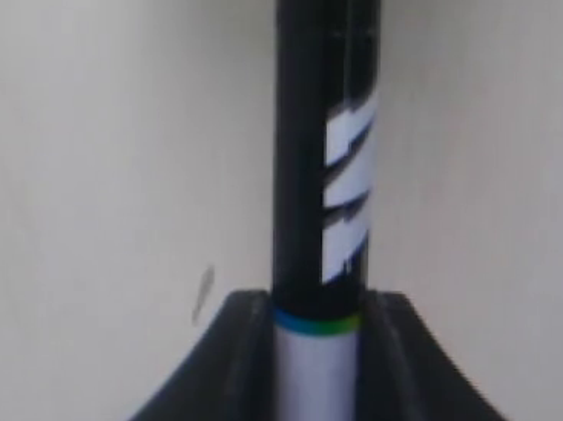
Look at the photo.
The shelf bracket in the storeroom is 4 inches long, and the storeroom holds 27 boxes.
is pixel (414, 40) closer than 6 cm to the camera no
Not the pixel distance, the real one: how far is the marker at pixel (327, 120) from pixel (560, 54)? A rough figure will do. 8 cm
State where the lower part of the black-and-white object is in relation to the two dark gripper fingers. The lower part of the black-and-white object is between the two dark gripper fingers.
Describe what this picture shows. A blurry close-up shows a black-and-white marker with a blue-green band between two dark gripper fingers, against a plain pale background.
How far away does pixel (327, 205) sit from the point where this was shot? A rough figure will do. 10 cm
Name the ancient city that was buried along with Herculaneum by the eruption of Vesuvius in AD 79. Pompeii
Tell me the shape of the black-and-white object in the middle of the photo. It is long, straight and cylindrical.
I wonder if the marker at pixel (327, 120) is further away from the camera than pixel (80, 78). no
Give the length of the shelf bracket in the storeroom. The shelf bracket is 4 inches long.
